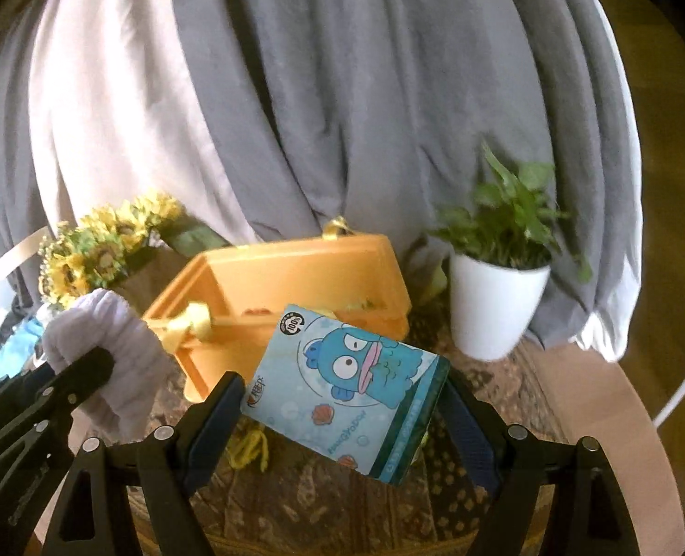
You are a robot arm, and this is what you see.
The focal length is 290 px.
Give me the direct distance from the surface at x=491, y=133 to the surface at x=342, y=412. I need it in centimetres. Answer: ~38.2 centimetres
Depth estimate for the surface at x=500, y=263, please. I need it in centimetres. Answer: Around 33.2 centimetres.
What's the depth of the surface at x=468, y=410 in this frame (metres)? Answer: 0.079 metres or so.
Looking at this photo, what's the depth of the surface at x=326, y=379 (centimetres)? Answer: Roughly 10.1 centimetres.
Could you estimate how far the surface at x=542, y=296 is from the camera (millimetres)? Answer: I'd say 372 millimetres.
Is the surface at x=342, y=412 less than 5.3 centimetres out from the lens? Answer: No.
